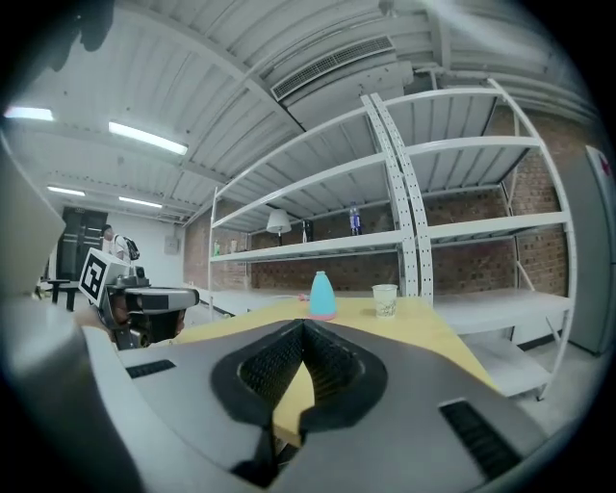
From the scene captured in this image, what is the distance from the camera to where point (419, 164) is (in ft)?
2.092

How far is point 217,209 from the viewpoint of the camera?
3.073m

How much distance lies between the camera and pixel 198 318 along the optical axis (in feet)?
6.882

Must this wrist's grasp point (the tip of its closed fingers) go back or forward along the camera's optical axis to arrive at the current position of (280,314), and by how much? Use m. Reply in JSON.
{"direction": "forward", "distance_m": 0.377}

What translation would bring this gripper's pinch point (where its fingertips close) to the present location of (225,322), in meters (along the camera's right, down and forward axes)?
(-0.240, 0.179, 0.287)

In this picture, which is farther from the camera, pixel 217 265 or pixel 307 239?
pixel 217 265

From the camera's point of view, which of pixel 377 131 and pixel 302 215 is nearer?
pixel 377 131

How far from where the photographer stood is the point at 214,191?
324.7 cm

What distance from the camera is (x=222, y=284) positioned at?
2577mm

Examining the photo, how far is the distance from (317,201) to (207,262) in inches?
124.16

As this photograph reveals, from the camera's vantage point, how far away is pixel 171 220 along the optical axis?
406.6 cm

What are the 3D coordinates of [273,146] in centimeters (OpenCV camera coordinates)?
(-52.0, -169.6, 212.7)

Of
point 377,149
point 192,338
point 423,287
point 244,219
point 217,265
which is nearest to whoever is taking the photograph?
point 192,338

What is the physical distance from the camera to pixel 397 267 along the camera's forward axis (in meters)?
1.096

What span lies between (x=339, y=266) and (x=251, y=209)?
37.98 inches

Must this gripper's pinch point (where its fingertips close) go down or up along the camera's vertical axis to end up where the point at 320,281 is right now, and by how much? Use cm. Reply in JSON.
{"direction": "down", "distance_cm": 4.7}

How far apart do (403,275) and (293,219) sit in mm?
1209

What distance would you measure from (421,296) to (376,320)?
321 mm

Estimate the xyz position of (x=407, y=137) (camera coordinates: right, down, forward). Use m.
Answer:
(0.828, -0.893, 0.858)

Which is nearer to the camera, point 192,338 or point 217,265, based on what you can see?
point 192,338

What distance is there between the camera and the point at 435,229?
1.580ft

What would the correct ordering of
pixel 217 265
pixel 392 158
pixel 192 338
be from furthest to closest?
pixel 217 265 > pixel 392 158 > pixel 192 338

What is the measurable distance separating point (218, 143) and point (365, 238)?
2.657 m

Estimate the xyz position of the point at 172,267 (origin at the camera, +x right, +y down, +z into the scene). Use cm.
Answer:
(-476.7, 69.7, 416.6)

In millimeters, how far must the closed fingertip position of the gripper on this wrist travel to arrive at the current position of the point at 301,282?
1541

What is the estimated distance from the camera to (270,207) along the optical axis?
4.058 ft

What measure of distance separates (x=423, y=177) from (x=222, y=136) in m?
2.600
